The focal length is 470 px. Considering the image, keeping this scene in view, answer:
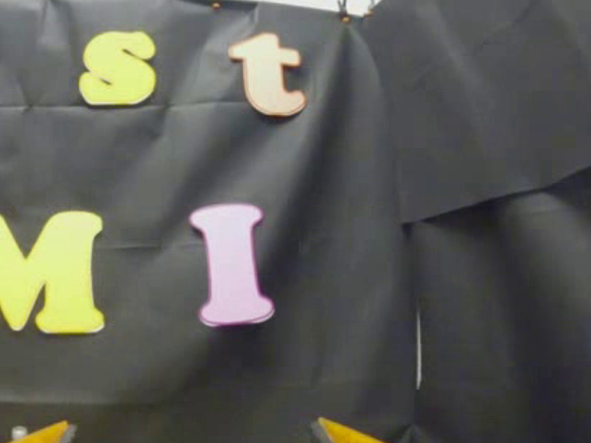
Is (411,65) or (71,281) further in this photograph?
(411,65)

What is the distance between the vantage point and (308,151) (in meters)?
1.131

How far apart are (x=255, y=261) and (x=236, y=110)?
0.444 meters

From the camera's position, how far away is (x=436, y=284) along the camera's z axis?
3.289 feet

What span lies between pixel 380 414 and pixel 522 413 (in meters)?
0.383

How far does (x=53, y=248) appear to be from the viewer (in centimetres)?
92.5

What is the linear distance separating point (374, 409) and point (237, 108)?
89.9cm

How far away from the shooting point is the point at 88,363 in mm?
864

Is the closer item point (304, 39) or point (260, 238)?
point (260, 238)

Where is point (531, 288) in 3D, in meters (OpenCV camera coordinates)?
(0.434, 0.124, 0.748)

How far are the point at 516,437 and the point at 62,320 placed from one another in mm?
973

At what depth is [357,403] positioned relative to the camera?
39.10 inches

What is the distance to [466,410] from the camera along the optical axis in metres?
0.848

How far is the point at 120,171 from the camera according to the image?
1032mm

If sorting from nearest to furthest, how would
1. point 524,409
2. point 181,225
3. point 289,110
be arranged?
point 524,409
point 181,225
point 289,110

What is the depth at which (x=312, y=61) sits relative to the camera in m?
1.270

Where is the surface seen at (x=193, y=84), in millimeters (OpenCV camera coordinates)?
(-254, -417, 1156)

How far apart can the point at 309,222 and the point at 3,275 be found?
2.376 ft

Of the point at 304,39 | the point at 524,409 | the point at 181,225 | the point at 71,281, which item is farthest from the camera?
the point at 304,39

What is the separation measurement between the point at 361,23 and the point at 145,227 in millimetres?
998

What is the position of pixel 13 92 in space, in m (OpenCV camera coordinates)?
(-0.710, -0.402, 0.999)

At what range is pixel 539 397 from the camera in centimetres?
68.2

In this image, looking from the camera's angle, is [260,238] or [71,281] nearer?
[71,281]
